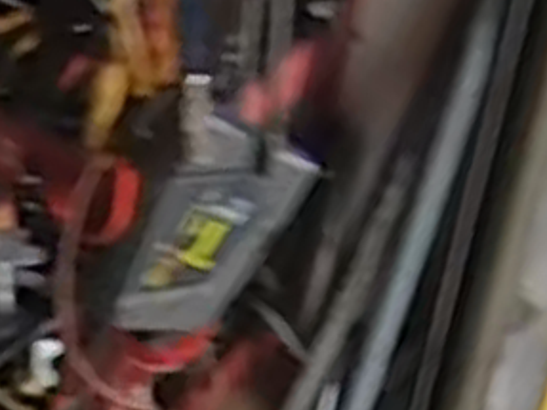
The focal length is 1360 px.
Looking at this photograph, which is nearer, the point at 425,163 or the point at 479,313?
the point at 425,163

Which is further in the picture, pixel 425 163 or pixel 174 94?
pixel 425 163

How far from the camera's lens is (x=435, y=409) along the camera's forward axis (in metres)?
1.468

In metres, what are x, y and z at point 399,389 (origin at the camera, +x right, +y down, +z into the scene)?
(0.130, 0.193, 1.436)

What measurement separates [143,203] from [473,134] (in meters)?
0.390

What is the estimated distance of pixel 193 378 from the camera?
4.282 feet

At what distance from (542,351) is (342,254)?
278 mm

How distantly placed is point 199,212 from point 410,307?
0.387 metres

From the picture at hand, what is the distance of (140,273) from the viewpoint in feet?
3.375

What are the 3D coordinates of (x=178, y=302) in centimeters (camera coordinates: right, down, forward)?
(-7.5, 7.6, 106.4)

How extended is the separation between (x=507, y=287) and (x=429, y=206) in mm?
193

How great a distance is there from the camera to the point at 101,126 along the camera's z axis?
0.986 m

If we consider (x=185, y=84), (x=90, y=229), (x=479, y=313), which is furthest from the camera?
(x=479, y=313)

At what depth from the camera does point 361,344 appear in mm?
1390

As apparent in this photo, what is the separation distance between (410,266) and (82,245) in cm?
38.5

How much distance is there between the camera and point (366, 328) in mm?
1372

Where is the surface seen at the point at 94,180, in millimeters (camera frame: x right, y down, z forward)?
(-131, -18, 989)

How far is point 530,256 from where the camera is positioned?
4.633ft

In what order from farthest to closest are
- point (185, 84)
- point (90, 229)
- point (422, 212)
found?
point (422, 212) → point (90, 229) → point (185, 84)

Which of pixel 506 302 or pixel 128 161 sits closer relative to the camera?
pixel 128 161

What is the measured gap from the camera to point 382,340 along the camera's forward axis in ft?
4.535

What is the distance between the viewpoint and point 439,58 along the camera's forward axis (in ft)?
4.176

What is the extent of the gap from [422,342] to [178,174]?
0.477 m
